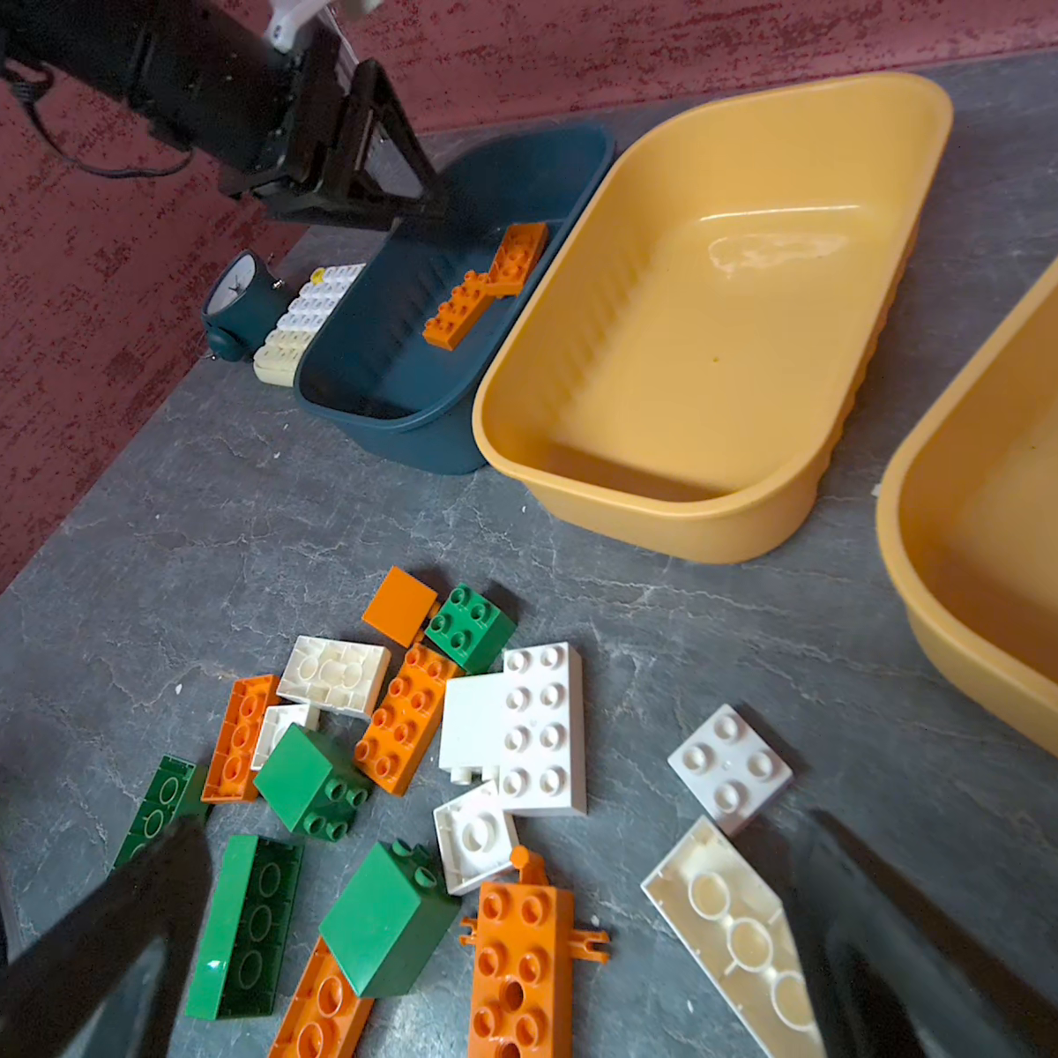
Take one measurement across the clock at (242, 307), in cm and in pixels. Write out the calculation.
Actual size ~ 9.4 cm
Opposite edges: (210, 352), (269, 273)
Size in pixels = sqrt((269 - 210)**2 + (352 - 273)**2) = 99 px
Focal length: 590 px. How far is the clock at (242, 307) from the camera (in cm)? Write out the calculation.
Distance from the camera = focal length * actual size / size in pixels = 590 * 9.4 / 99 = 56.0 cm
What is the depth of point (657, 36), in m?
0.48
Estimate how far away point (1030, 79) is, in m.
0.32
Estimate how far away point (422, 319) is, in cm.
46.9
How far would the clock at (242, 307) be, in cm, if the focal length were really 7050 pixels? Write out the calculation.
Distance from the camera = focal length * actual size / size in pixels = 7050 * 9.4 / 99 = 669.4 cm
